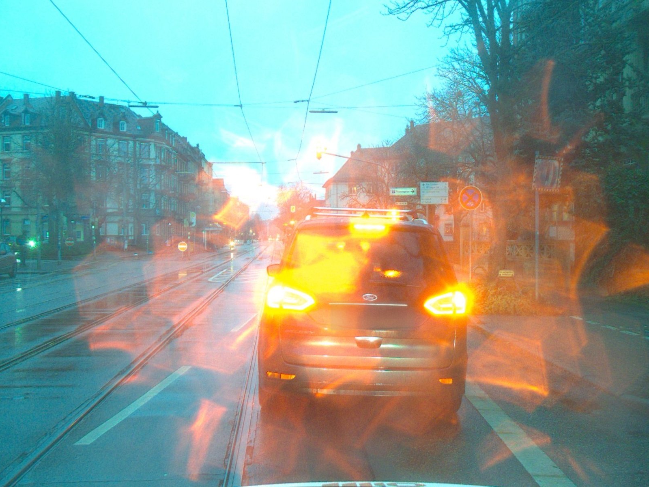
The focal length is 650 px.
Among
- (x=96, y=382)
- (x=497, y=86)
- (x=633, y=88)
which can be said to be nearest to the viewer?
(x=96, y=382)

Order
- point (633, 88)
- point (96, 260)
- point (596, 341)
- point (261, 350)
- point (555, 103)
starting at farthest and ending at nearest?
1. point (96, 260)
2. point (633, 88)
3. point (555, 103)
4. point (596, 341)
5. point (261, 350)

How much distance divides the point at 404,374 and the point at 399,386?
0.15 m

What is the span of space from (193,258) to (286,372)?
140 feet

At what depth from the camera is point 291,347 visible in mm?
5228

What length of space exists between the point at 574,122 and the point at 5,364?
16291mm

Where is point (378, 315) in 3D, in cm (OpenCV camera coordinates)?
(43, 54, 516)

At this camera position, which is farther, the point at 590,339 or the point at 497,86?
the point at 497,86

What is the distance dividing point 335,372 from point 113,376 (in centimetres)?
330

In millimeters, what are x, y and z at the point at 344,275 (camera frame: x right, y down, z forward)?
(159, 241, 5189)

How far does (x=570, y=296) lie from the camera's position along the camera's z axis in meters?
17.6

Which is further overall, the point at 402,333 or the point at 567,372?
the point at 567,372

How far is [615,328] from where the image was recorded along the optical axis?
36.7ft

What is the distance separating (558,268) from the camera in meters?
19.9

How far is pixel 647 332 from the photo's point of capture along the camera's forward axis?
35.6 feet

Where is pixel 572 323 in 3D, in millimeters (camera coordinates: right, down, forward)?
(4714, 1446, 12364)

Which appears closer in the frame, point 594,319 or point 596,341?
point 596,341

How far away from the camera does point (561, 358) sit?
903cm

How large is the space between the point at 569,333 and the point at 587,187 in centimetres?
668

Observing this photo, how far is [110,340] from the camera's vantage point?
1017 centimetres

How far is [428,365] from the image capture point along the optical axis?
514 centimetres

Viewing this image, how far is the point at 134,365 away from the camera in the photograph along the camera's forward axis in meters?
7.91

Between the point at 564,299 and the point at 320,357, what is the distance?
13.0 meters
